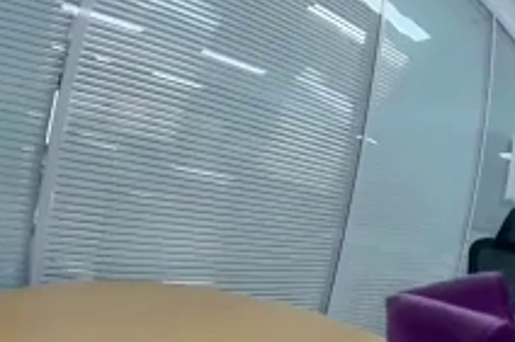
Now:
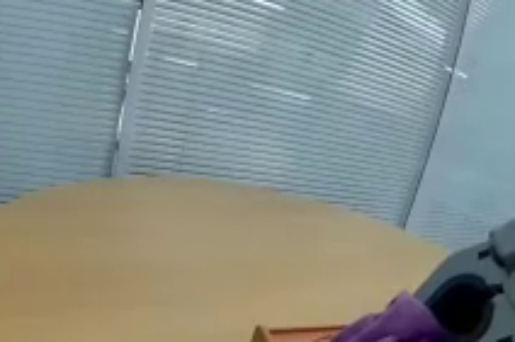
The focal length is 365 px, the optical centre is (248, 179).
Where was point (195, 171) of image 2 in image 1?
[114, 255]
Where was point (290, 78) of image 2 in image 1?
[206, 160]
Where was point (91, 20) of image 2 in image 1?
[7, 105]
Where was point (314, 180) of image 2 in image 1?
[235, 257]
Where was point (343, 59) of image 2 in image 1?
[257, 139]
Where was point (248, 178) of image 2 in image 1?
[169, 260]
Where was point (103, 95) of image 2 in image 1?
[18, 182]
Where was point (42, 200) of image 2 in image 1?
out of view
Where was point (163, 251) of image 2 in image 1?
out of view
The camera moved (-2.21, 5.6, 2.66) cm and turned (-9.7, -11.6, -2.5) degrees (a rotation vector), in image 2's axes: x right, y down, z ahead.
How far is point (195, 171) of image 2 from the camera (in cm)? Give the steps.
In image 1: (114, 255)
Lens distortion: too large to triangulate
Depth by eye ≈ 108.5 cm
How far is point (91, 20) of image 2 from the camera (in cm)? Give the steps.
In image 1: (7, 105)
Lens distortion: too large to triangulate
Depth by eye ≈ 88.2 cm
